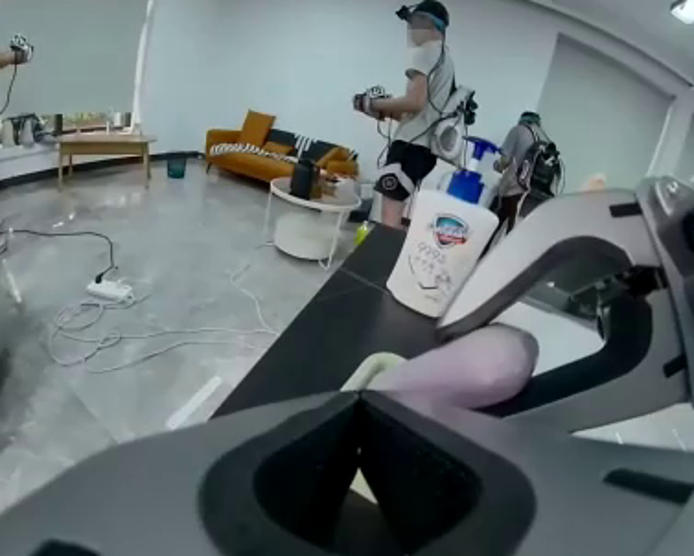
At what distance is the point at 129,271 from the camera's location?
4.070 feet

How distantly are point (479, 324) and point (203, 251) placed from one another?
176.5 cm

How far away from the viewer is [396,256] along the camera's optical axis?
37.6 centimetres

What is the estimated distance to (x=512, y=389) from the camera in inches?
3.88

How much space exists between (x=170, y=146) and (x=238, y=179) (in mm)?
1069

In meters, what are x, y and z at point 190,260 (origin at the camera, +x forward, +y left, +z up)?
(1.477, 0.900, 0.091)

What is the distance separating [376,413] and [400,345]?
0.14 m

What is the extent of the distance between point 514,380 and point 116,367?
1.18 m

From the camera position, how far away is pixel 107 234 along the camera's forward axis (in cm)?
142.1

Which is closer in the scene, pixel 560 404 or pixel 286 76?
pixel 560 404

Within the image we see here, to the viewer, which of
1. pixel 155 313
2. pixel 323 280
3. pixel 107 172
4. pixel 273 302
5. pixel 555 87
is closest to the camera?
pixel 155 313

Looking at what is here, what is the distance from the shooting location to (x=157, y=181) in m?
2.32

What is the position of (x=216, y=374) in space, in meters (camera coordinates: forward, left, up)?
(0.955, 0.482, -0.362)

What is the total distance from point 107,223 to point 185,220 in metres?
0.54

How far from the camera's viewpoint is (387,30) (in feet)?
7.18

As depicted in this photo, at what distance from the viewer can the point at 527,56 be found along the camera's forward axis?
1892mm

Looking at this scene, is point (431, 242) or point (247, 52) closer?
point (431, 242)

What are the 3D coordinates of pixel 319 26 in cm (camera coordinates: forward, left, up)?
(234.2, 32.2, 273.6)

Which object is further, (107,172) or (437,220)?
(107,172)

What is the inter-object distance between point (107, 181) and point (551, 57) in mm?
4419

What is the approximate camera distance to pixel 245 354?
3.530 feet

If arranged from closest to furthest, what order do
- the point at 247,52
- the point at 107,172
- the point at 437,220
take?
the point at 437,220, the point at 107,172, the point at 247,52

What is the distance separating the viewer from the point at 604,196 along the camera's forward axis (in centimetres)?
9.0
